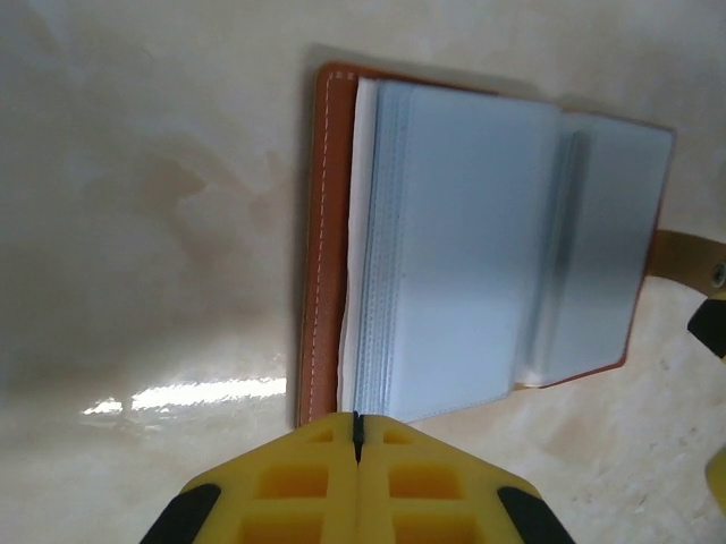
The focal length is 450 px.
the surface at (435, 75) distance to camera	12.4 cm
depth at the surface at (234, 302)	11.2 cm
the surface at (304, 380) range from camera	12.4 cm
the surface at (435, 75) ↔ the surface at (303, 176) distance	4.8 cm
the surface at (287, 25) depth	10.2 cm
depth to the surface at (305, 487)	7.3 cm
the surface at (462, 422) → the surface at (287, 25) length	14.1 cm
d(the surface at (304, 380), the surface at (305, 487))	5.1 cm
